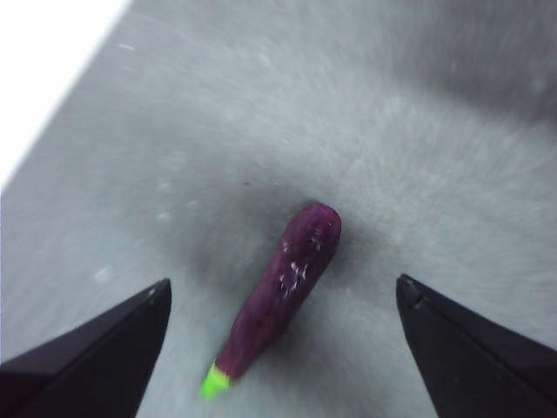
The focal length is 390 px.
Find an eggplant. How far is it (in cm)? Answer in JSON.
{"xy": [287, 284], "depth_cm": 29.0}
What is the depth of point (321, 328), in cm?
30.9
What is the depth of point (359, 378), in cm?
28.9
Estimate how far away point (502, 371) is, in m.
0.080
